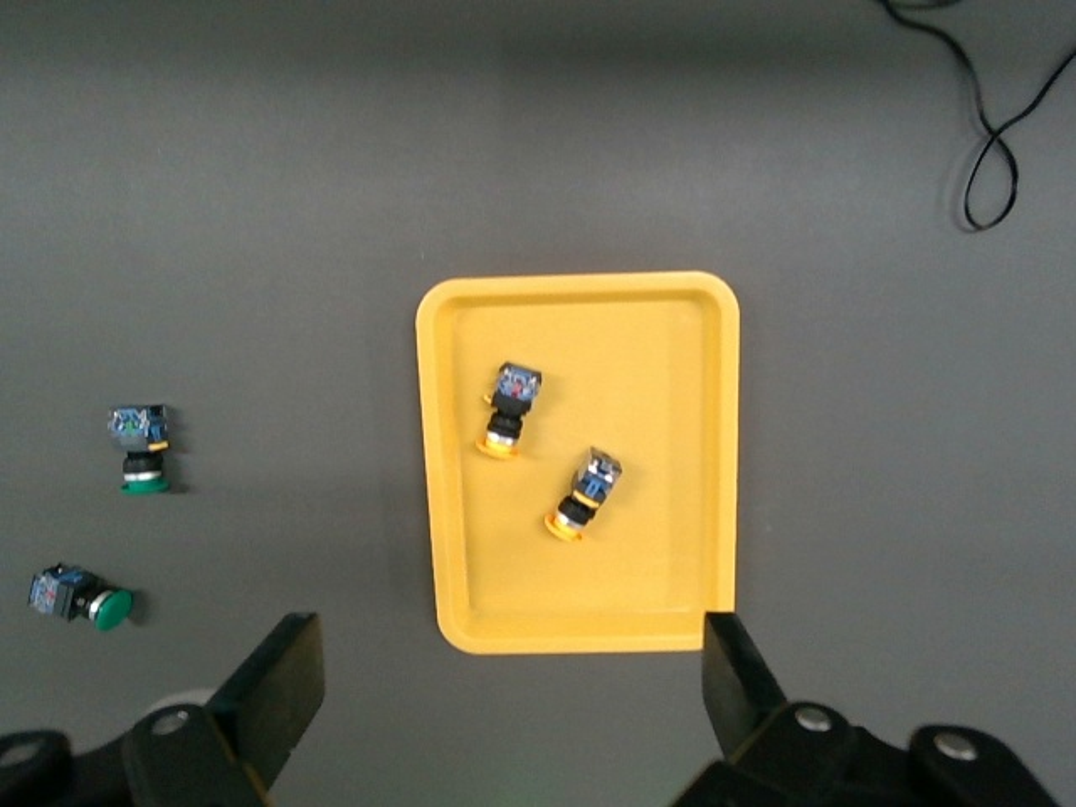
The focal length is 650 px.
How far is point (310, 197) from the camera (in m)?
0.553
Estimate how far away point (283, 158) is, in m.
0.548
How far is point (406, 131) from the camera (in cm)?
54.0
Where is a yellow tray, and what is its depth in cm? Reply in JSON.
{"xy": [580, 291], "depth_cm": 53.5}
